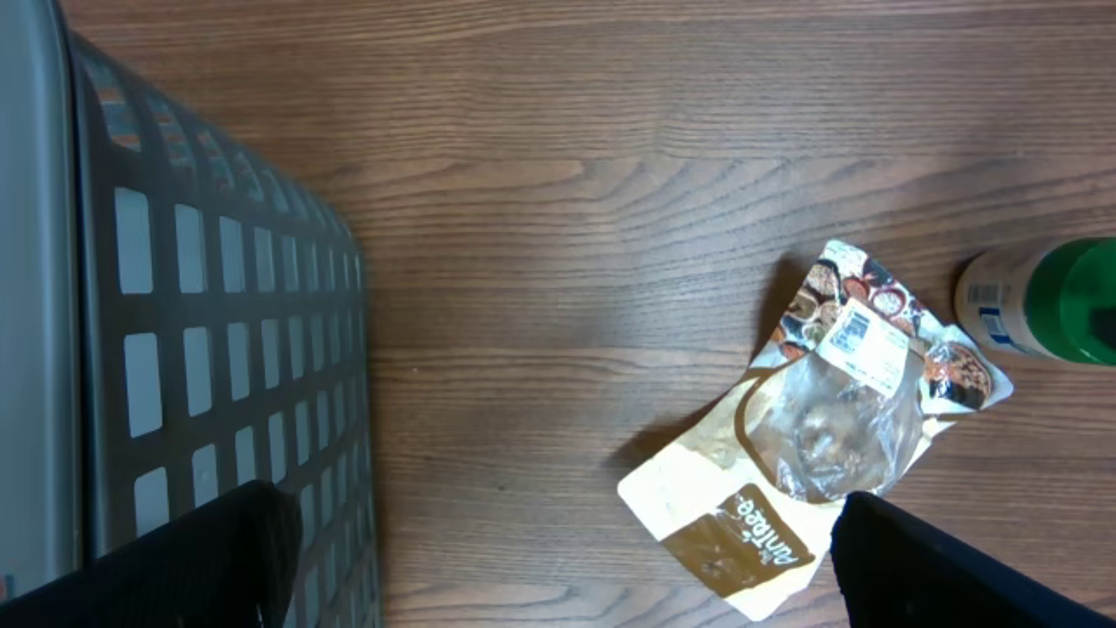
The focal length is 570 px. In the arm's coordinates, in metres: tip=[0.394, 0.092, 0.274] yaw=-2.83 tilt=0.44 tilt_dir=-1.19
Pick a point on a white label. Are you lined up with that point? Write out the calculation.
White label: pixel (862, 348)
Going straight down, the gripper lands at: (572, 358)
Gap right in the image ≈ 0.164 m
Gap up in the image ≈ 0.013 m
Image right, in the arm's axes = (cos(yaw), sin(yaw)) = (cos(-2.83), sin(-2.83)) = (-0.952, -0.307)
Image up, in the arm's axes = (-sin(yaw), cos(yaw)) = (0.307, -0.952)
Move = gap right × image right + gap up × image up = 0.164 × (-0.952, -0.307) + 0.013 × (0.307, -0.952) = (-0.152, -0.063) m
Goal = tip + move = (0.394, 0.092) + (-0.152, -0.063) = (0.242, 0.029) m
Distance to move = √((-0.152)² + (-0.063)²) = 0.165 m
Lined up (within 0.02 m)? 0.165 ≥ 0.02, so no
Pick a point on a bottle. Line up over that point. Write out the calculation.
Bottle: pixel (1036, 288)
Going straight down, the gripper lands at: (572, 358)
Gap right in the image ≈ 0.242 m
Gap up in the image ≈ 0.046 m
Image right, in the arm's axes = (cos(yaw), sin(yaw)) = (cos(-2.83), sin(-2.83)) = (-0.952, -0.307)
Image up, in the arm's axes = (-sin(yaw), cos(yaw)) = (0.307, -0.952)
Move = gap right × image right + gap up × image up = 0.242 × (-0.952, -0.307) + 0.046 × (0.307, -0.952) = (-0.216, -0.118) m
Goal = tip + move = (0.394, 0.092) + (-0.216, -0.118) = (0.178, -0.026) m
Distance to move = √((-0.216)² + (-0.118)²) = 0.246 m
Lined up already (within 0.02 m)? 0.246 ≥ 0.02, so no
